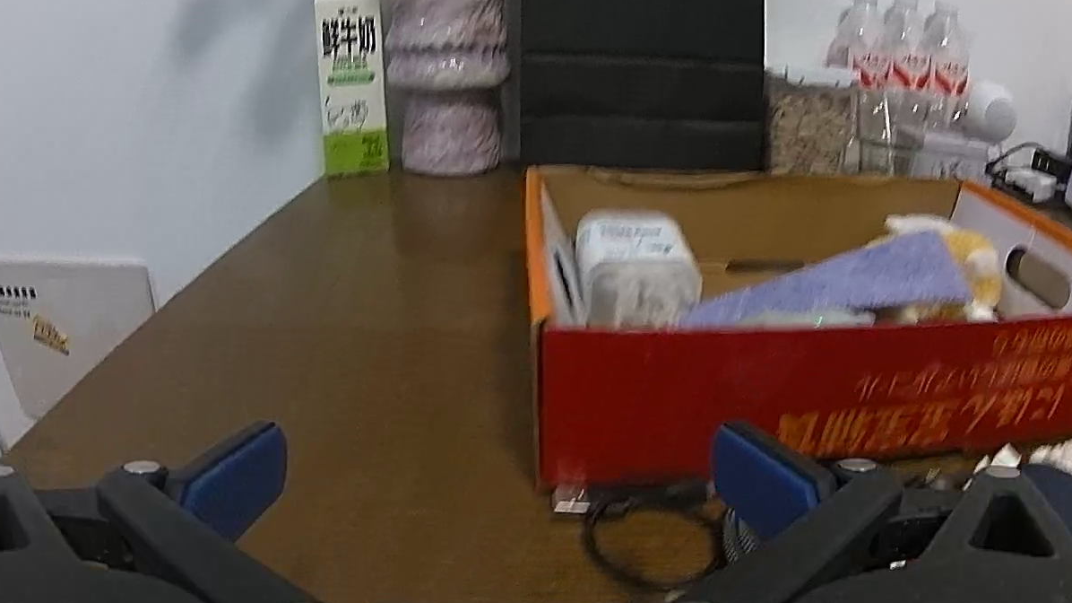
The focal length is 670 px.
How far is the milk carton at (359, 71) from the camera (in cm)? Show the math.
True span ≈ 7.2 cm
Edge pixels: (318, 73), (384, 70)
Span in pixels = √((384 − 318)² + (73 − 70)²) = 66 px
Distance from the camera = focal length × true span / span in pixels = 670 × 7.2 / 66 = 73.1 cm
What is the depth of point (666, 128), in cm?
66.5
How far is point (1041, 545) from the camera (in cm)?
6.3
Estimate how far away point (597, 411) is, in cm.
22.5
